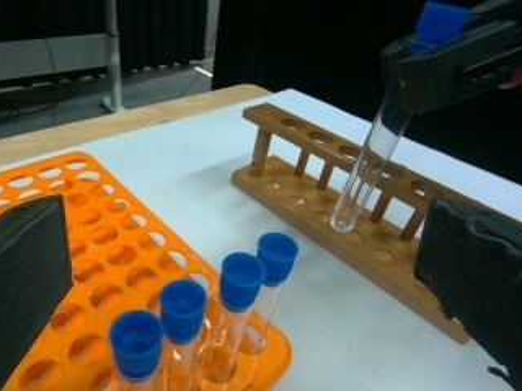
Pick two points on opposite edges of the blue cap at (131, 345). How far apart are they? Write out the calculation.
Actual size ≈ 1.4 cm
Edges: (113, 345), (160, 345)
Size in pixels = 160 − 113 = 47 px
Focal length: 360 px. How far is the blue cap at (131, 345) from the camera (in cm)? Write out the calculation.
Distance from the camera = focal length × actual size / size in pixels = 360 × 1.4 / 47 = 10.7 cm
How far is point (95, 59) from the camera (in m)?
1.727
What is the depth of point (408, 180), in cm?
25.7
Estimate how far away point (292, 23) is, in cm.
127.8
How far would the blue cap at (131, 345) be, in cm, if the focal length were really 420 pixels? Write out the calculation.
Distance from the camera = focal length × actual size / size in pixels = 420 × 1.4 / 47 = 12.5 cm
